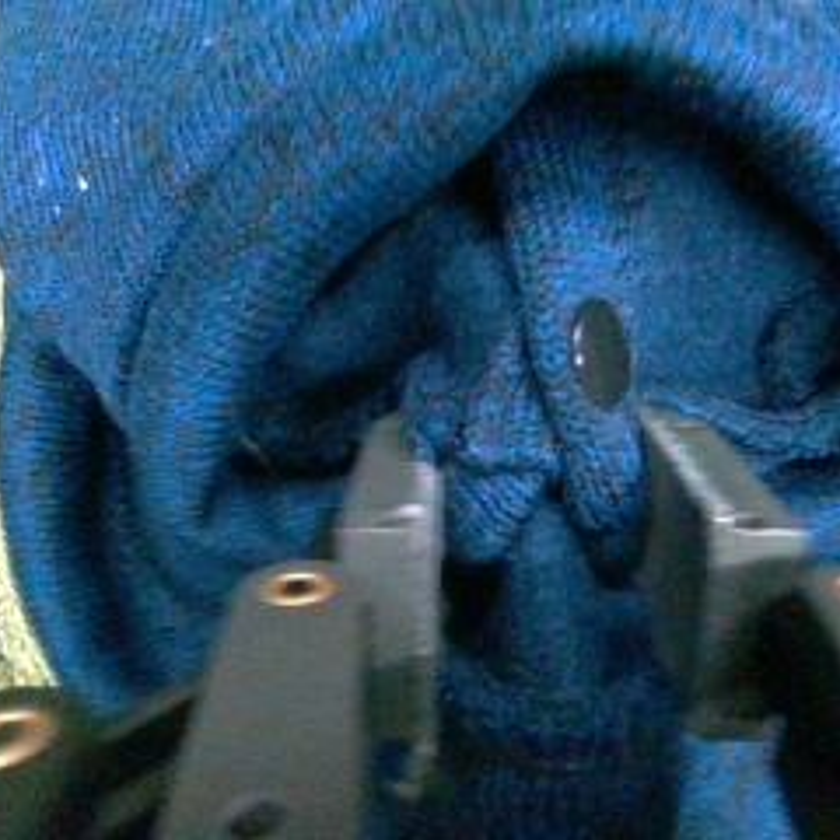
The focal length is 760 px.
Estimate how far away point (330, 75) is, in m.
0.100
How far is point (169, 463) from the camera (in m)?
0.092
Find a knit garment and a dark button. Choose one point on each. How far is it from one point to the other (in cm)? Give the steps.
Knit garment: at (257, 211), depth ≈ 8.3 cm
Dark button: at (600, 351), depth ≈ 9.1 cm
Offset in the image plane ≈ 4.2 cm
Depth offset = 9.1 - 8.3 = 0.8 cm
Straight-line distance = √(offset in the image plane² + depth offset²) = √(4.2² + 0.8²) = 4.3 cm
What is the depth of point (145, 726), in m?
0.066
